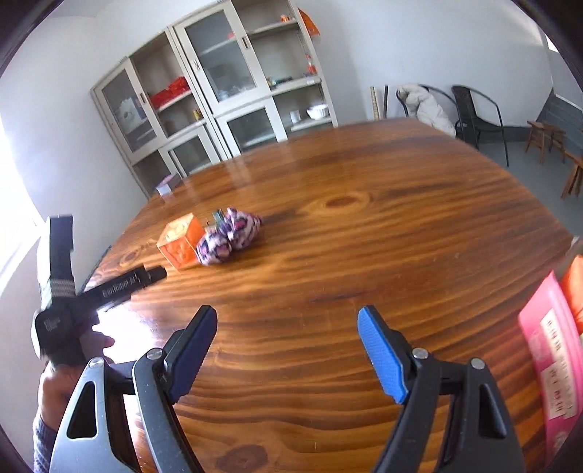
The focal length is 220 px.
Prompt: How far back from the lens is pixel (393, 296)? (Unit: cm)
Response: About 17.8 centimetres from the camera.

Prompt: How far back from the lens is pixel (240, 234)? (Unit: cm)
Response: About 27.3 centimetres from the camera.

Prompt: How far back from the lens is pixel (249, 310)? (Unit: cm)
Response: About 21.9 centimetres from the camera.

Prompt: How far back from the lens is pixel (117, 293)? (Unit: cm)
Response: About 14.9 centimetres from the camera.

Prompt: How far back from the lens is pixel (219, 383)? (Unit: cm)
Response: About 16.6 centimetres from the camera.

